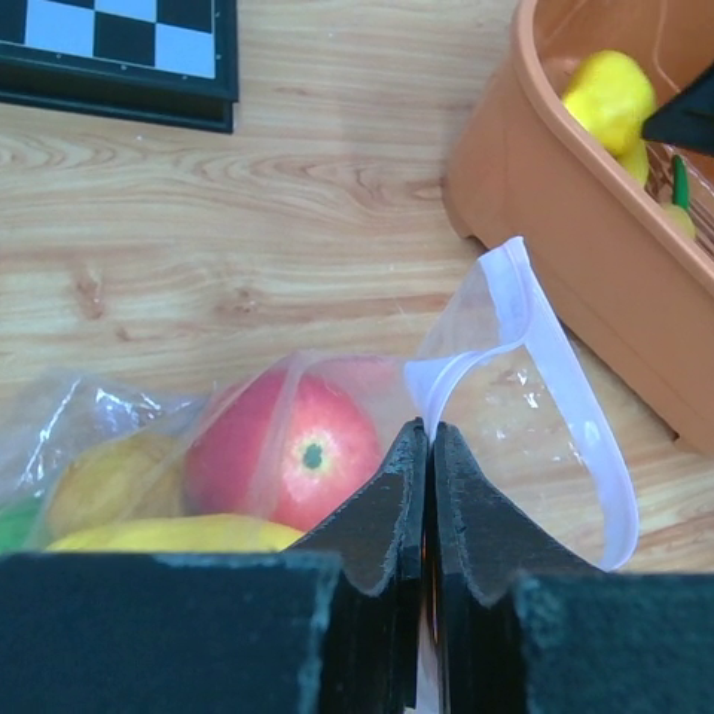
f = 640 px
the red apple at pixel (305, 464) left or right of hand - left
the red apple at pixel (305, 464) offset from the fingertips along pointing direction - 4.3cm
